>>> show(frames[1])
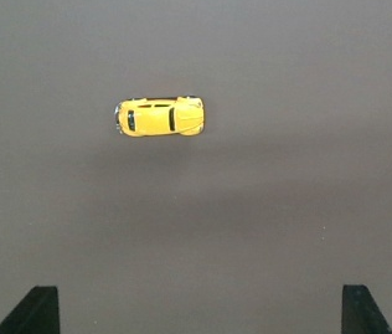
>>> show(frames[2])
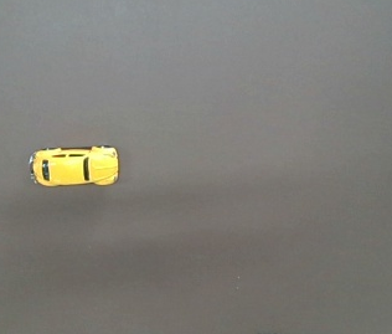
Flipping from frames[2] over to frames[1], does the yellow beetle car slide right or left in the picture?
Right.
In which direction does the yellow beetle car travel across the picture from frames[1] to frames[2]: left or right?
Left.
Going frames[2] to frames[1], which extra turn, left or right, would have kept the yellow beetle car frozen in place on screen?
Right.
